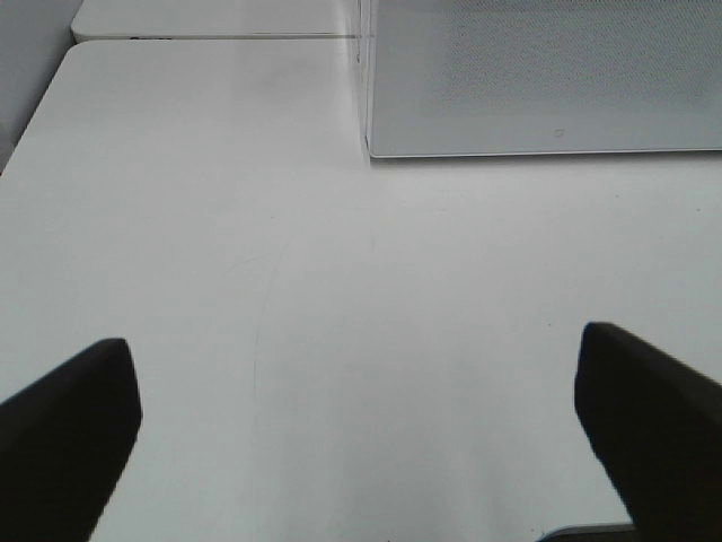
Prompt: Camera-to-point at <150, 480> range? Roughly is fine.
Response: 32 centimetres

Prompt: I want to know how far the point at <313, 274> is from the point at <464, 501>. Roughly is fine.
Response: 19 centimetres

Prompt: depth from camera for the point at <650, 402>
Roughly is fine.
Response: 10 centimetres

Prompt: What's the extra depth of the point at <713, 134> beyond the point at <530, 351>? Roughly is fine.
Response: 13 centimetres

Prompt: In this picture, how far from the camera is the point at <464, 501>? Roughly is fine.
Response: 32 centimetres

Prompt: How far is the point at <650, 402> away from the point at <150, 480>? Roughly is fine.
Response: 30 centimetres

Prompt: What distance separates the point at <313, 274> from the camera? Roughly is fine.
Response: 43 centimetres

